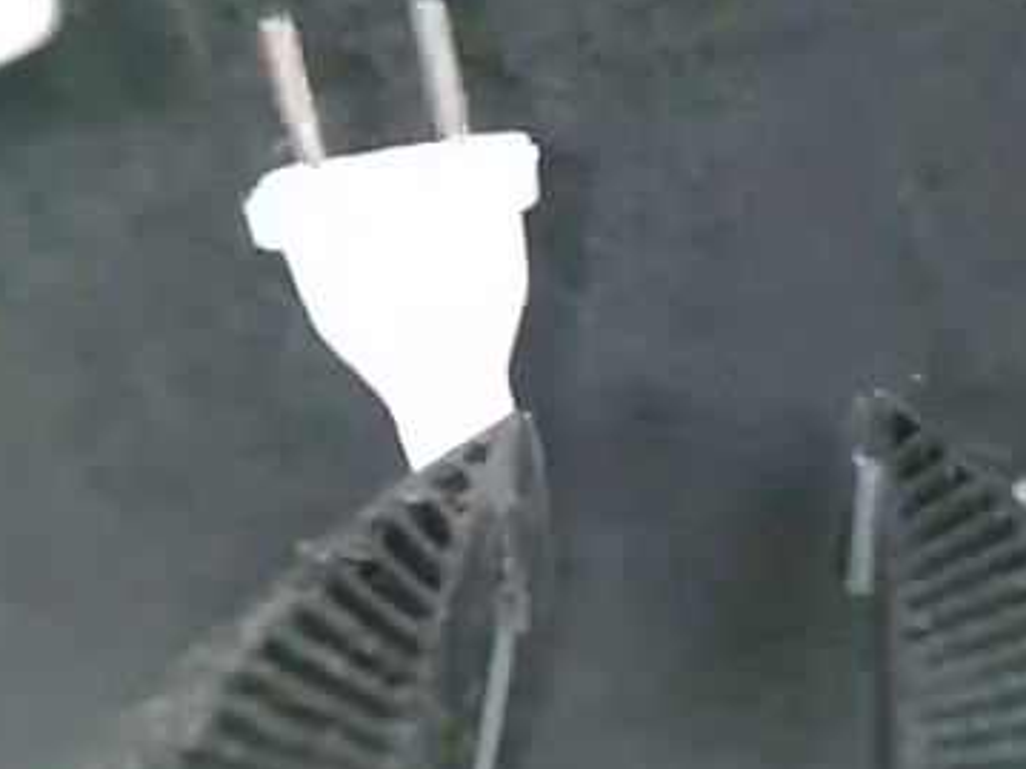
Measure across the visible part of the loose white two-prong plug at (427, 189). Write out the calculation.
Real span ≈ 2.6 cm
Edge pixels: (292, 278), (517, 132)
Apparent span = √((517 − 292)² + (278 − 132)²) = 268 px
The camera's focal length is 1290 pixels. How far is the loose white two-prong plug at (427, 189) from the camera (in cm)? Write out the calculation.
Depth = focal length × real span / apparent span = 1290 × 2.6 / 268 = 12.5 cm
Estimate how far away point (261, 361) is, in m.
0.13
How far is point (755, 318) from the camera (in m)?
0.13
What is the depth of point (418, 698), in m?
0.09
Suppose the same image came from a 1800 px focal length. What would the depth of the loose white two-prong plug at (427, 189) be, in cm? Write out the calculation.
Depth = focal length × real span / apparent span = 1800 × 2.6 / 268 = 17.5 cm
